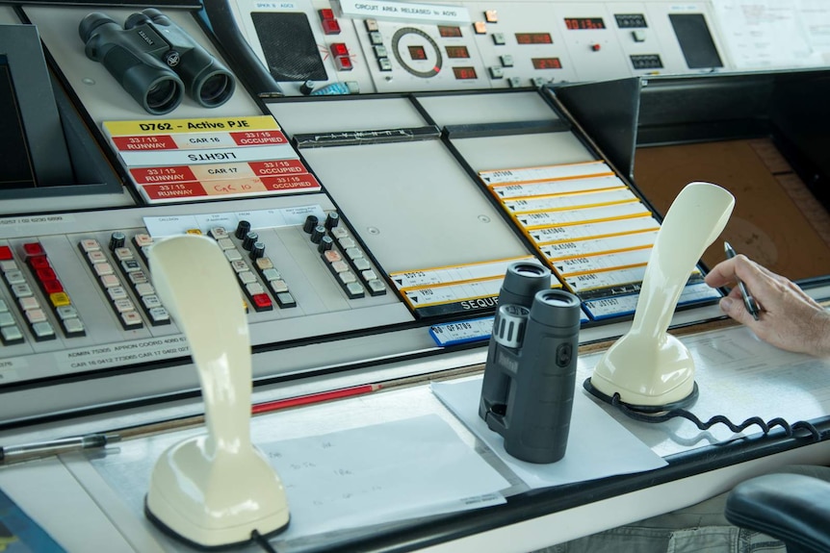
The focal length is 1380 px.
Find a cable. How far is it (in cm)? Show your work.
Location: (717, 419)
Edge pixels: (611, 404), (819, 433)
Apparent size = √((819 - 611)² + (433 - 404)²) = 210 px
Physical size ≈ 16.9 cm
Distance = focal length × physical size / apparent size = 1380 × 16.9 / 210 = 111.1 cm
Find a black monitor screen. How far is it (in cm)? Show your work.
Location: (289, 46)
Edge pixels: (263, 12), (314, 80)
Apparent size = √((314 - 263)² + (80 - 12)²) = 85 px
Physical size ≈ 8.7 cm
Distance = focal length × physical size / apparent size = 1380 × 8.7 / 85 = 141.2 cm
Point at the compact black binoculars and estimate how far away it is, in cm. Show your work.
Location: (532, 365)
Edge pixels: (531, 462), (534, 263)
Apparent size = √((534 - 531)² + (462 - 263)²) = 199 px
Physical size ≈ 14.7 cm
Distance = focal length × physical size / apparent size = 1380 × 14.7 / 199 = 101.9 cm
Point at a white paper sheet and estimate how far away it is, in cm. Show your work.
Location: (583, 440)
Edge pixels: (432, 390), (663, 465)
Apparent size = √((663 - 432)² + (465 - 390)²) = 243 px
Physical size ≈ 18.8 cm
Distance = focal length × physical size / apparent size = 1380 × 18.8 / 243 = 106.8 cm
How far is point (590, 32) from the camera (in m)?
1.62
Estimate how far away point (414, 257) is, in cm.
126.7
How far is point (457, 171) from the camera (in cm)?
138.9
